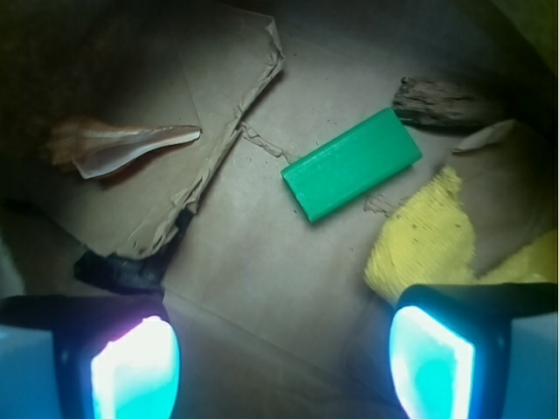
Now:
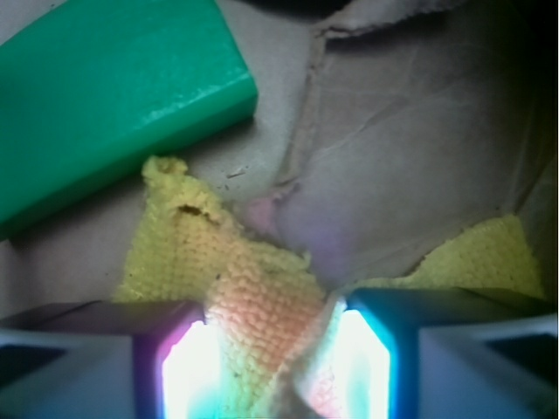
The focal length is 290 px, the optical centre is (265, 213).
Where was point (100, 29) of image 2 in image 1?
[372, 144]
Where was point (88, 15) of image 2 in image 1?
[367, 139]
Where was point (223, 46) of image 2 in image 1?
[414, 153]
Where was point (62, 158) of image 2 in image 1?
[356, 187]
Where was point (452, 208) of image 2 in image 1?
[503, 220]
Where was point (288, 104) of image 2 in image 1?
[430, 171]
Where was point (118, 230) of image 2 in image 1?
[356, 216]
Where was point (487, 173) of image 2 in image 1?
[520, 206]
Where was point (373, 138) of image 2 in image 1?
[467, 188]
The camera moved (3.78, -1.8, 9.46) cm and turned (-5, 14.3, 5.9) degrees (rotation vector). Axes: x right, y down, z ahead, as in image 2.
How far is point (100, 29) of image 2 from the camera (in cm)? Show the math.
In image 1: (372, 144)
Lens distortion: too large to triangulate
Depth ≈ 4.3 cm
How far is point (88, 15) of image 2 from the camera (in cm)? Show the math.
In image 1: (367, 139)
Lens distortion: too large to triangulate
Depth ≈ 4.2 cm
